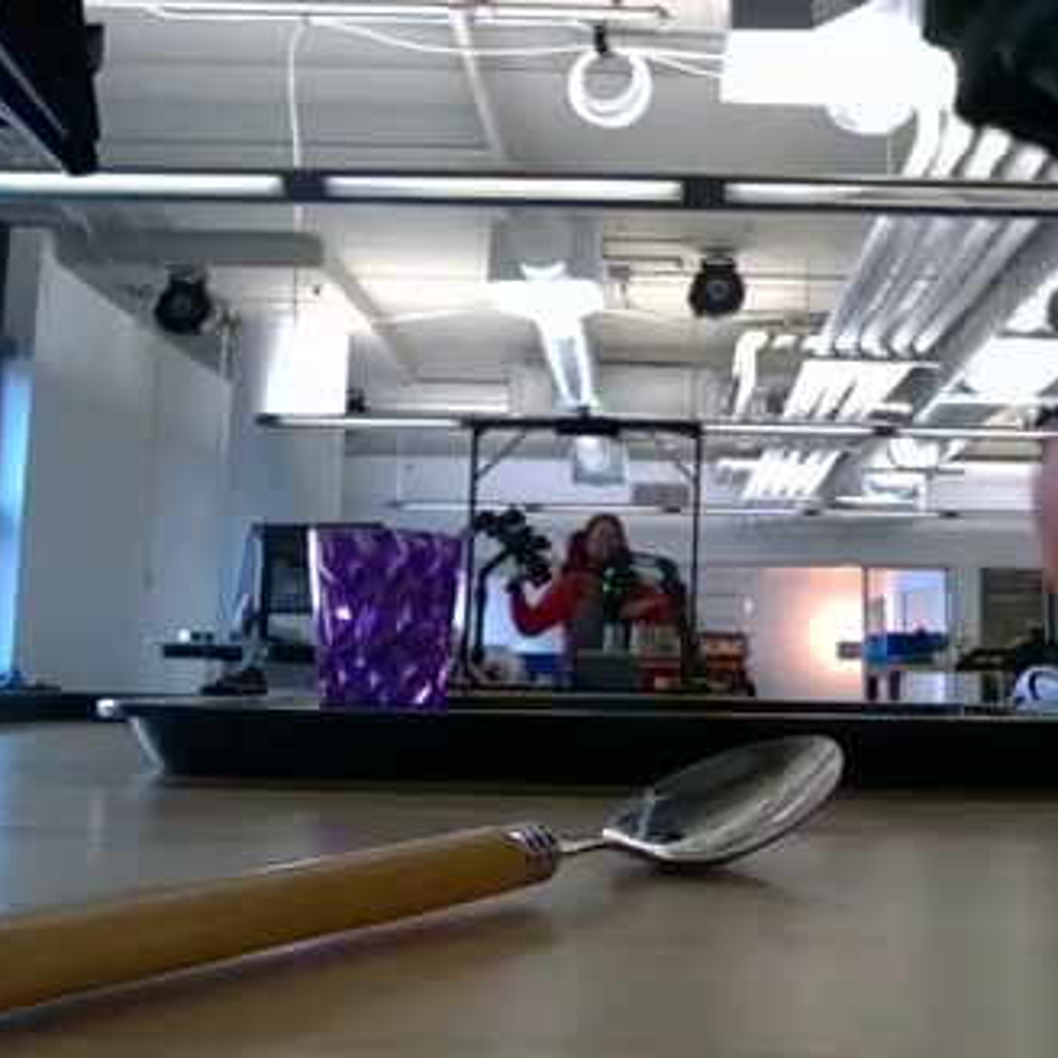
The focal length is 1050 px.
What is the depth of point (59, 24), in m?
0.38
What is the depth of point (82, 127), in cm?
38.4
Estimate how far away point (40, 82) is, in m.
0.38
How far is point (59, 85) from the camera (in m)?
0.38
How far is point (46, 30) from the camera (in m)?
0.38
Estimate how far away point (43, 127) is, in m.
0.40
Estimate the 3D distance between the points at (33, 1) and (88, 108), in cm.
3.9
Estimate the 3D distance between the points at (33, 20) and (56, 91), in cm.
2.5
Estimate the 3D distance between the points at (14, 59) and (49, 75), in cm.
1.2
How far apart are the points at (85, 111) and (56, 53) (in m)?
0.02
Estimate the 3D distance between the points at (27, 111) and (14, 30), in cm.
3.4
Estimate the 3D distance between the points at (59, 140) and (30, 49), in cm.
3.4
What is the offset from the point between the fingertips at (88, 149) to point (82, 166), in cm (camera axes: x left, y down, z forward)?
0.6, 0.3, 0.7
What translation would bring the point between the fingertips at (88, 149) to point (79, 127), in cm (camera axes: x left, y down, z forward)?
-0.3, -0.3, -1.3
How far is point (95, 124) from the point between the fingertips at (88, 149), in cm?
1.4
